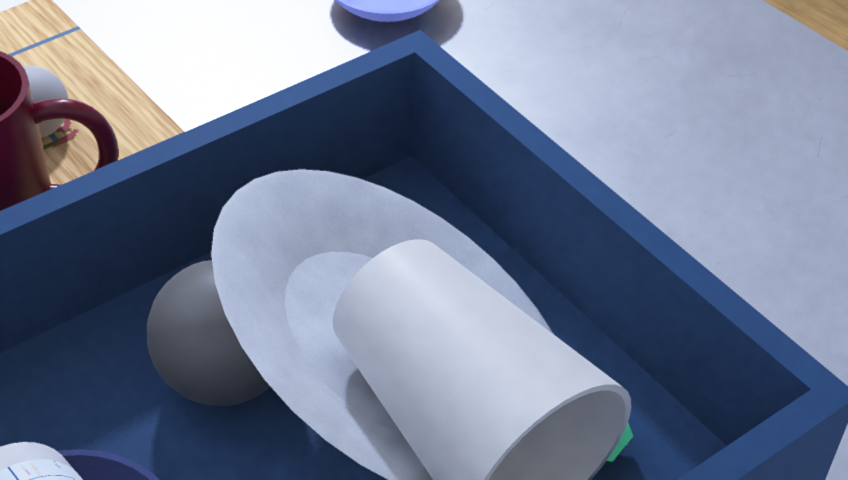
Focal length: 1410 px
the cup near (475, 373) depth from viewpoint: 529 mm
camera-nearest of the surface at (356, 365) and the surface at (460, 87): the surface at (356, 365)
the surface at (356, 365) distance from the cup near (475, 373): 72 mm
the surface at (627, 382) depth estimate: 672 mm
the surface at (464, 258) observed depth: 699 mm
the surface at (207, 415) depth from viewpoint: 651 mm
